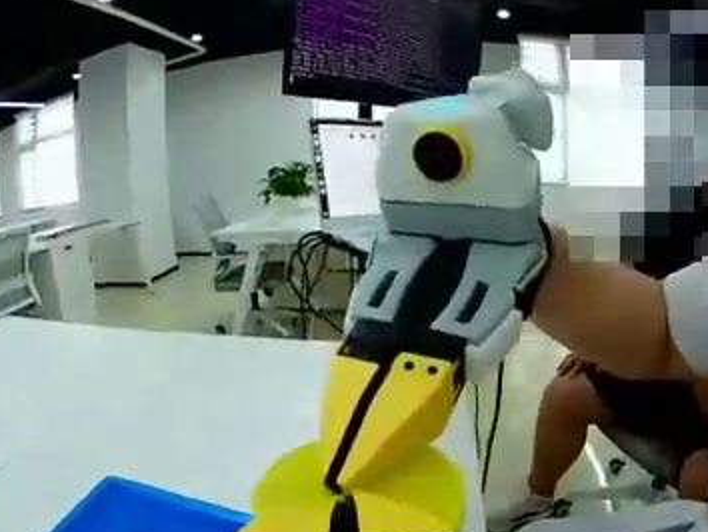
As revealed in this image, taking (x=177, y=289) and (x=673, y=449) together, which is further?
(x=177, y=289)

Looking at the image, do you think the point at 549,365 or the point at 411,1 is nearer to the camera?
the point at 411,1

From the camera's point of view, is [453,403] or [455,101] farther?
[455,101]

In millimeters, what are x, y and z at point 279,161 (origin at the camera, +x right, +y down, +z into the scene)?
(-817, -1160, 4491)

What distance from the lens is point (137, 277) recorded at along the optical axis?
3.703m

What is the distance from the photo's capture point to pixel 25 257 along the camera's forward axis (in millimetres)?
2067

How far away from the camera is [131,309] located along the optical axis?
3.126 metres

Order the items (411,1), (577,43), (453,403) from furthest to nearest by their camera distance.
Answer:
(577,43) > (411,1) > (453,403)

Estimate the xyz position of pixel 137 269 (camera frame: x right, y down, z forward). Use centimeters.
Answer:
(-208.3, 0.3, 367.6)

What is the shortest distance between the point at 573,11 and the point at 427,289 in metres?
4.385

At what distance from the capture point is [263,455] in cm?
43.2

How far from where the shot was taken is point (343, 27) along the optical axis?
69.9 cm

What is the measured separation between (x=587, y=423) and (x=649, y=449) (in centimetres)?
18.9

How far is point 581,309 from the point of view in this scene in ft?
0.942

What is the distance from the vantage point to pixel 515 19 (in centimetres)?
349.3

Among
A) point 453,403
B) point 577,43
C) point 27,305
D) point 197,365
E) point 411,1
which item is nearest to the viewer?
point 453,403

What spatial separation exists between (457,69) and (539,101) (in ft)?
2.840

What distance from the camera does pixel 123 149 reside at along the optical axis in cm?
350.8

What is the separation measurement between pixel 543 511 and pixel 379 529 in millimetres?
1386

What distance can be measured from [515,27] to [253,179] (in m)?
3.289

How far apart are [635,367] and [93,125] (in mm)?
4572

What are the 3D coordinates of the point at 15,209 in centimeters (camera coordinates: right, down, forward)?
(-458.1, -87.1, 432.0)

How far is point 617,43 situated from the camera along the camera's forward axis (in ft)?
10.123
